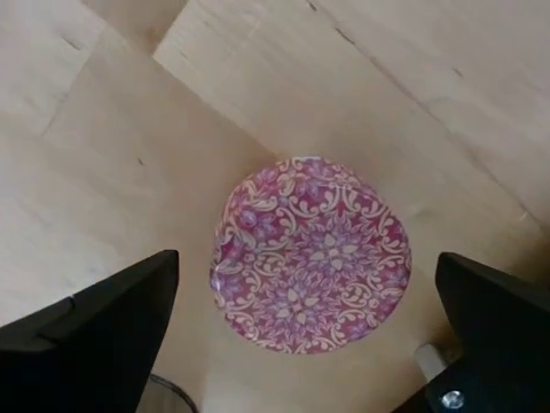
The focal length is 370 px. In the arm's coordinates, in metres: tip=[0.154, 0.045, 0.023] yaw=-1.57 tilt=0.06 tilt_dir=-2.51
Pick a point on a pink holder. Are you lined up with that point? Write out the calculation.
Pink holder: pixel (311, 255)
Spot straight below the gripper: (313, 269)
Gap right in the picture ≈ -0.002 m
Gap up in the picture ≈ 0.009 m
Picture right, in the arm's axes = (cos(yaw), sin(yaw)) = (cos(-1.57), sin(-1.57)) = (0.001, -1.000)
Picture up, in the arm's axes = (-sin(yaw), cos(yaw)) = (1.000, 0.001)
Move = gap right * picture right + gap up * picture up = -0.002 * (0.001, -1.000) + 0.009 * (1.000, 0.001) = (0.009, 0.002) m
Target = tip + move = (0.154, 0.045) + (0.009, 0.002) = (0.163, 0.047) m
Distance to move = sqrt(0.009^2 + 0.002^2) = 0.009 m
Lined up (within 0.02 m)? 0.009 < 0.02, so yes
